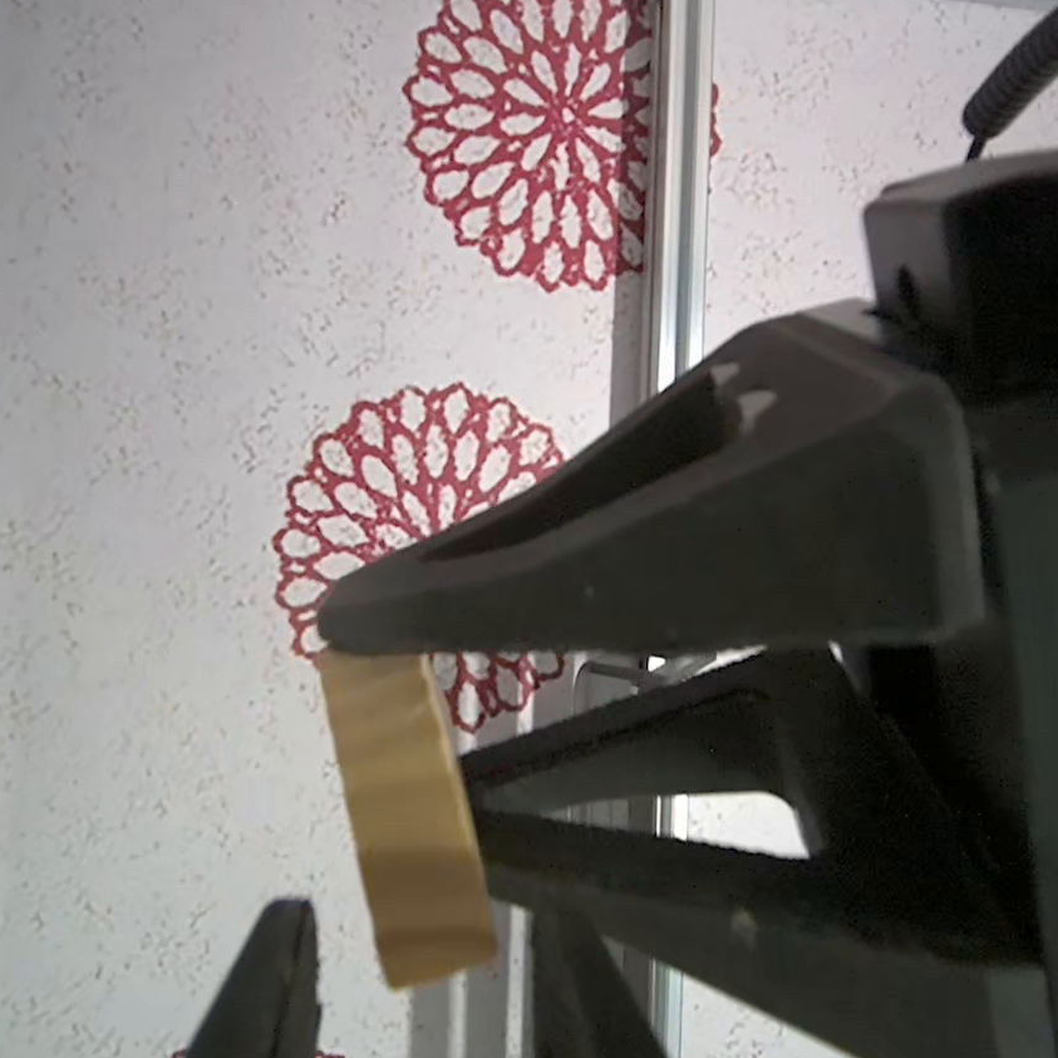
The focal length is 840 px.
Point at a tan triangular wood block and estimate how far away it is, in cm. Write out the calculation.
Location: (399, 802)
Endpoints: (349, 824), (467, 799)
Size in the image = √((467 - 349)² + (824 - 799)²) = 121 px
True size ≈ 1.5 cm
Depth = focal length × true size / size in the image = 840 × 1.5 / 121 = 10.4 cm
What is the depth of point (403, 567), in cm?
11.7
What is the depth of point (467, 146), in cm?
53.7
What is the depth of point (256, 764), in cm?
52.1
